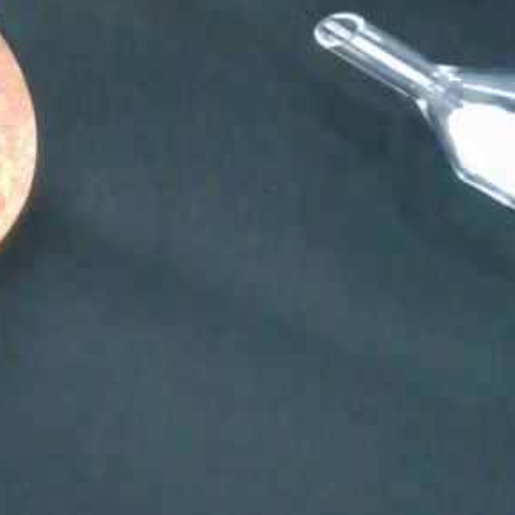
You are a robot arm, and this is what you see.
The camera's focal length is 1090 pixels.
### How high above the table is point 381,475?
0.0 cm.

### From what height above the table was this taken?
25.2 cm.

